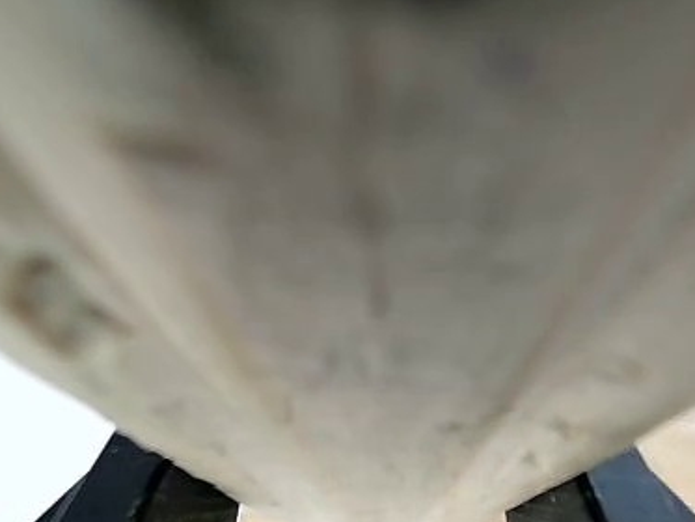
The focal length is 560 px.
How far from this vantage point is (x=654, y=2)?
0.090ft

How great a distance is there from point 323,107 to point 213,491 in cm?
5.9

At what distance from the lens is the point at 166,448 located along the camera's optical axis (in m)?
0.061

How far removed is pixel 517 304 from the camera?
39 mm

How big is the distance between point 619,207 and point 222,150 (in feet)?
0.076

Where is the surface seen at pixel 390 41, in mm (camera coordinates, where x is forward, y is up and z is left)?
(29, 11, -2)

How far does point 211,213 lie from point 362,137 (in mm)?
11

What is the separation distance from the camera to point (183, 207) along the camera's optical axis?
0.036 m

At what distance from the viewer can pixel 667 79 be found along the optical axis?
1.13 inches

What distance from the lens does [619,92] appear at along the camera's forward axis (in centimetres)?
3.0

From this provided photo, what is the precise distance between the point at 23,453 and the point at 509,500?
25.6 cm

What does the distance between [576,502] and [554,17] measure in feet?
0.170

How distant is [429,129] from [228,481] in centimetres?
5.3

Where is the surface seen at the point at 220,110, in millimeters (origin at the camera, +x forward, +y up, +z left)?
(32, 8, 7)

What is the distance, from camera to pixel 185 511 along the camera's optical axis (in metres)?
0.067

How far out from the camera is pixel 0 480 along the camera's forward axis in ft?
0.810

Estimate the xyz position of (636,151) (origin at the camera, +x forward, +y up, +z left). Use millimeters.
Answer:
(31, 6, -16)

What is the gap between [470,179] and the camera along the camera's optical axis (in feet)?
0.110
